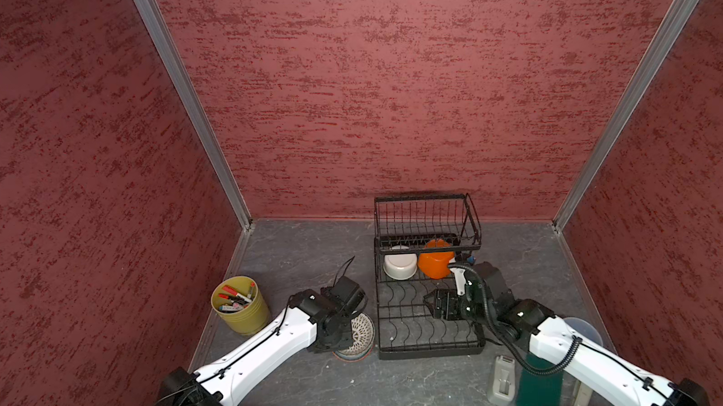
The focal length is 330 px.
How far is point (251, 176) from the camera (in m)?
1.122
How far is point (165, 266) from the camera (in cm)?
82.8
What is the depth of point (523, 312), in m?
0.573
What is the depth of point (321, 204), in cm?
121.3
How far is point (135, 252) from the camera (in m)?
0.727
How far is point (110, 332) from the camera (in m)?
0.662
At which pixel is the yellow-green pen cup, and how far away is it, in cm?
(237, 300), 90.4 cm
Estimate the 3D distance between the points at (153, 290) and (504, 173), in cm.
106.7
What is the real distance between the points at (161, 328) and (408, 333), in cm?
63.0
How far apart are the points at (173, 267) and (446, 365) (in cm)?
76.7
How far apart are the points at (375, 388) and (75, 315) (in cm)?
63.6
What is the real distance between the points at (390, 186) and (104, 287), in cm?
81.2
